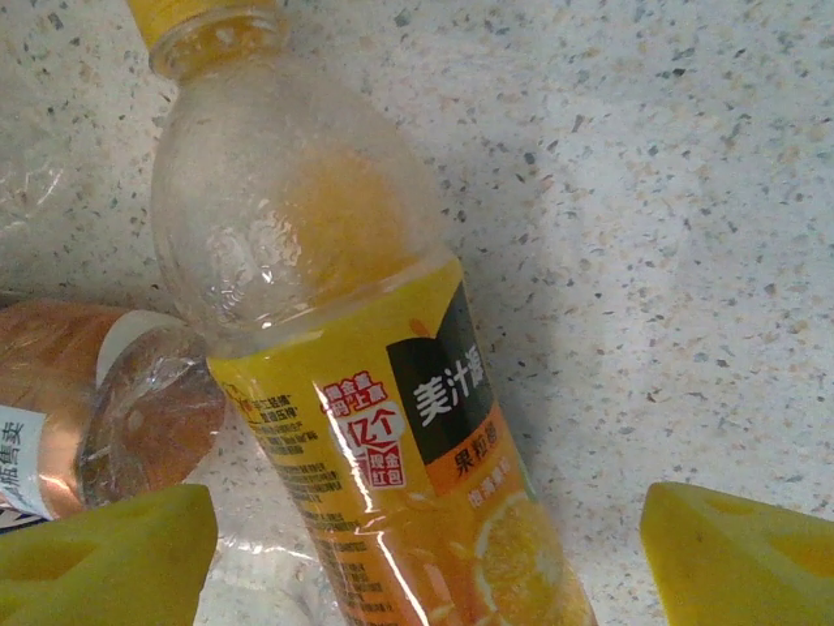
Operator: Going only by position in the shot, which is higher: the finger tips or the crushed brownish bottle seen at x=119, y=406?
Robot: In the shot, the crushed brownish bottle seen at x=119, y=406 appears higher than the finger tips.
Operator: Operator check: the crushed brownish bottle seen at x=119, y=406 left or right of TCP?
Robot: Compared with the jaws, the crushed brownish bottle seen at x=119, y=406 is off to the left.
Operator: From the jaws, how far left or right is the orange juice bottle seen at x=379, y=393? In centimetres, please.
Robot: For the fingers to line up with the orange juice bottle seen at x=379, y=393, the hand should shift 0.9 centimetres to the left.
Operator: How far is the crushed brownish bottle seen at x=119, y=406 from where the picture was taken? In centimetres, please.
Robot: Measured from the camera, the crushed brownish bottle seen at x=119, y=406 is 11.8 centimetres away.
